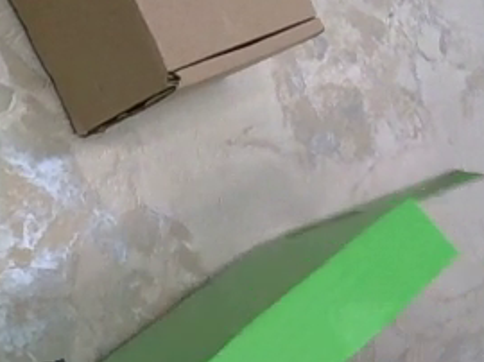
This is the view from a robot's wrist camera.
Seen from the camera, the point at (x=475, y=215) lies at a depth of 0.46 m.
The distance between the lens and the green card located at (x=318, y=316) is 0.18 m.
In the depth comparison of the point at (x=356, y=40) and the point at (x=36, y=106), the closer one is the point at (x=36, y=106).
